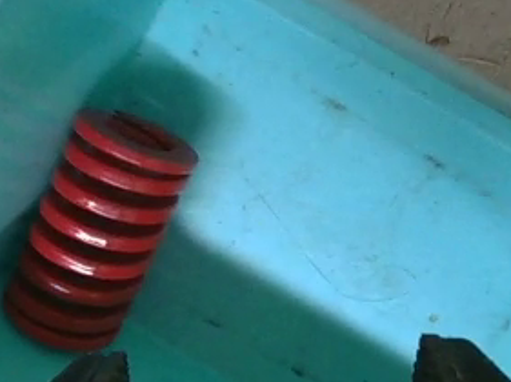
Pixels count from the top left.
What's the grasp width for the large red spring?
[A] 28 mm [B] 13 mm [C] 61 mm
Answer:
[A]
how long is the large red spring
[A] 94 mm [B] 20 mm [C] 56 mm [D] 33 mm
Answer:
[C]
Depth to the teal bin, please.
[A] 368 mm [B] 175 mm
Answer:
[B]
